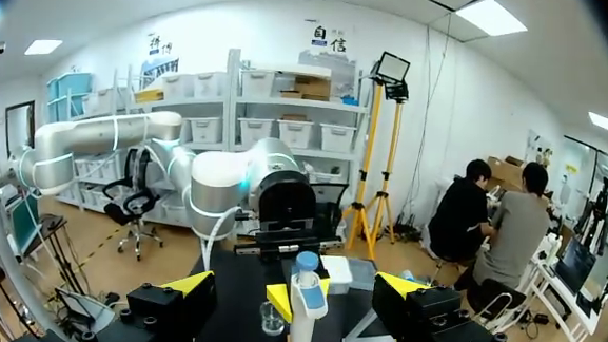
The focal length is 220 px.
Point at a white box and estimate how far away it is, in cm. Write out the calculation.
Location: (337, 137)
Opposite edges: (321, 136), (352, 140)
Apparent size = √((352 − 321)² + (140 − 136)²) = 31 px
Real size ≈ 25.9 cm
Distance from the camera = focal length × real size / apparent size = 220 × 25.9 / 31 = 183.8 cm
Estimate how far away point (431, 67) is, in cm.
189.8
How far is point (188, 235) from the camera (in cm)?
213.7
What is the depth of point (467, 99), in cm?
200.0
